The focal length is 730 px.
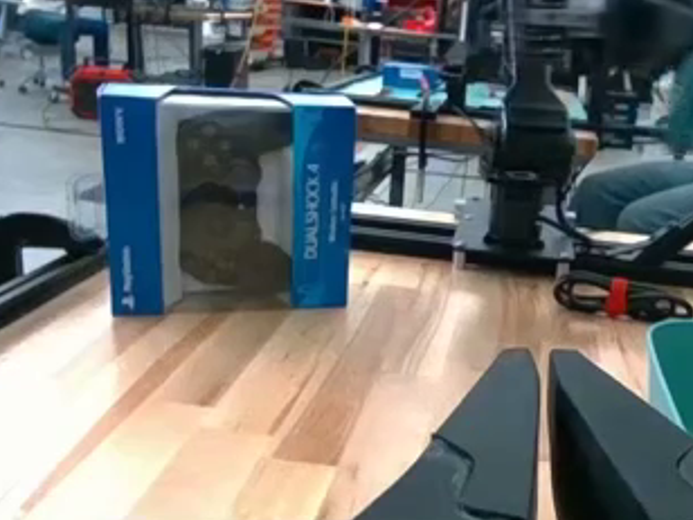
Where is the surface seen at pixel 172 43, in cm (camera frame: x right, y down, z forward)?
(-112.0, -143.5, 514.4)

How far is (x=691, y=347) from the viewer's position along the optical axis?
41.5 centimetres

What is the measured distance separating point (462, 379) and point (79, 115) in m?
4.762

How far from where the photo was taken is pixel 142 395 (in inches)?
18.99

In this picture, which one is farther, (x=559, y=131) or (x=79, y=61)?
(x=79, y=61)

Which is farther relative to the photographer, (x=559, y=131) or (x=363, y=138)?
(x=363, y=138)

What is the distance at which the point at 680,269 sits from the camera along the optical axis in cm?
67.7

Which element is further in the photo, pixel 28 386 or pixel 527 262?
pixel 527 262

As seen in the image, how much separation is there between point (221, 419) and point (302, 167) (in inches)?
8.18

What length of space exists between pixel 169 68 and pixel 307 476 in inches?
193.76

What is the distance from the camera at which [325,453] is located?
0.424 metres

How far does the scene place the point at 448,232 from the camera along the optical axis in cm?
77.8

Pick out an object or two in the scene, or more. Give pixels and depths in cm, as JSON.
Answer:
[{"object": "table", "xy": [466, 334], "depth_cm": 57.2}]

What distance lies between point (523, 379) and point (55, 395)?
17.37 inches

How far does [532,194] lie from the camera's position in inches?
27.35

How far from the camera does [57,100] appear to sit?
16.795 feet

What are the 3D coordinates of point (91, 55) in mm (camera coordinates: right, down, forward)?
(-1612, -1330, 5124)

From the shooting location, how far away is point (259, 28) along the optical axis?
15.731 ft
